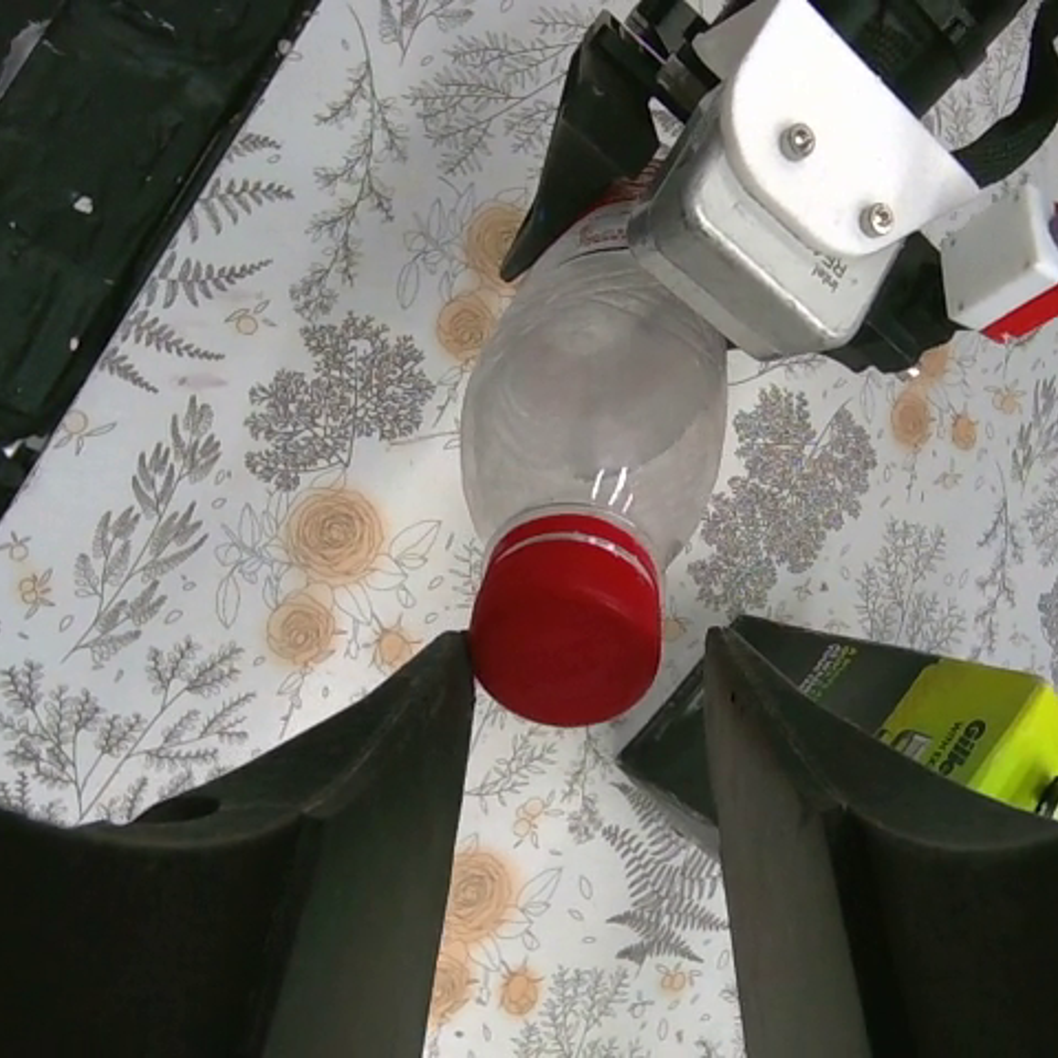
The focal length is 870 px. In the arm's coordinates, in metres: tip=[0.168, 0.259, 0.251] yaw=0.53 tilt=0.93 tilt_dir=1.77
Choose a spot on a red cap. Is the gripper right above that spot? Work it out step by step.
Red cap: pixel (567, 622)
Going straight down, the gripper lands at: (587, 649)
Gap right in the picture ≈ -0.010 m
Gap up in the picture ≈ 0.006 m
Picture right, in the arm's axes = (cos(yaw), sin(yaw)) = (cos(0.53), sin(0.53)) = (0.863, 0.506)
Picture up, in the arm's axes = (-sin(yaw), cos(yaw)) = (-0.506, 0.863)
Move = gap right × picture right + gap up × picture up = -0.010 × (0.863, 0.506) + 0.006 × (-0.506, 0.863) = (-0.012, 0.000) m
New position = tip + move = (0.168, 0.259) + (-0.012, 0.000) = (0.156, 0.259) m
Length of the move = √((-0.012)² + 0.000²) = 0.012 m
Lined up (within 0.02 m)? 0.012 < 0.02, so yes
